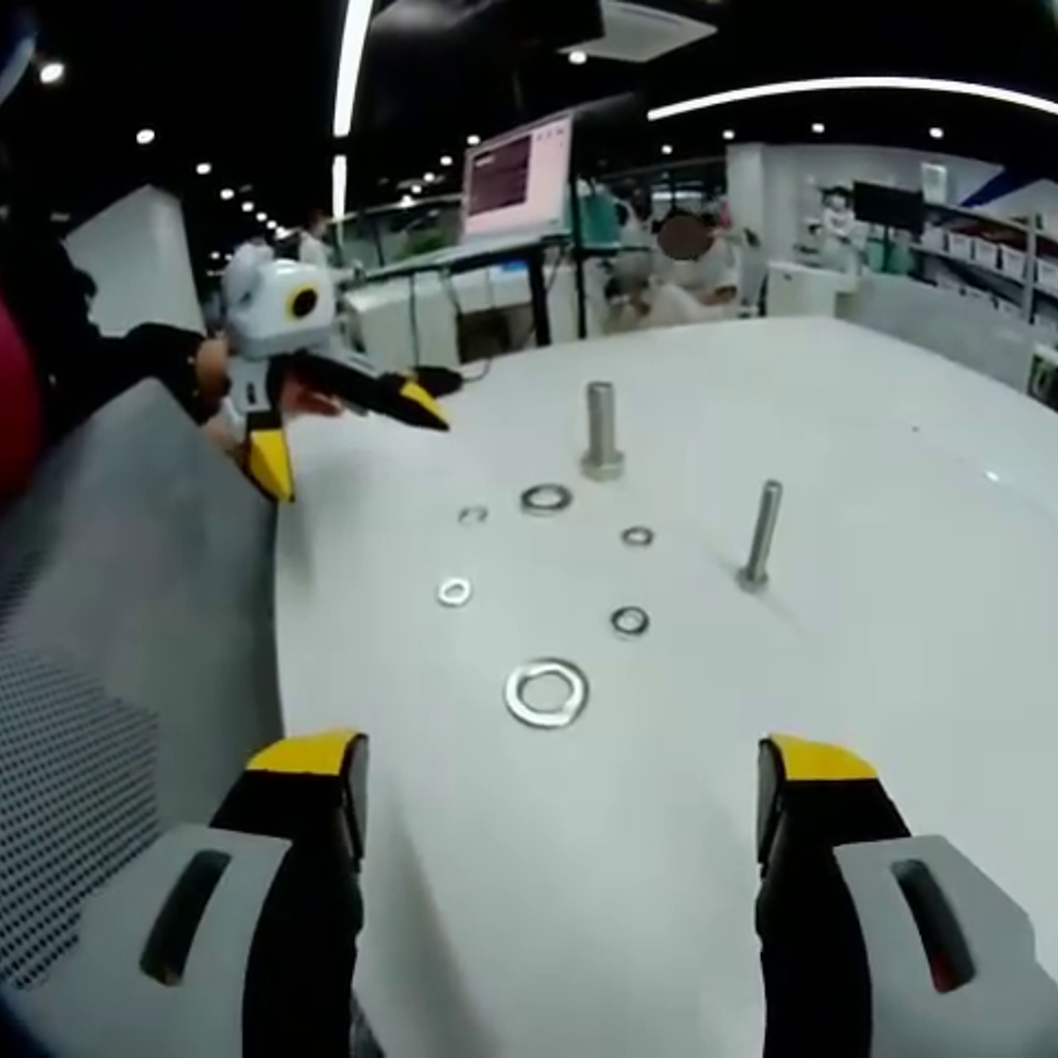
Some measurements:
[INFO] the large washer est. width: 35 mm
[INFO] distance camera to the large washer: 192 mm
